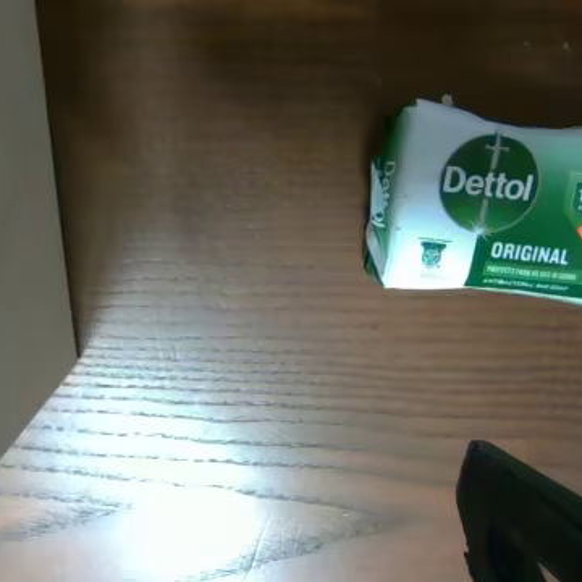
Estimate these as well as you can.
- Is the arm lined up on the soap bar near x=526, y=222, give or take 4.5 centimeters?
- nope
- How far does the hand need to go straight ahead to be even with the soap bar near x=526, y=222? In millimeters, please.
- 74 millimeters forward.
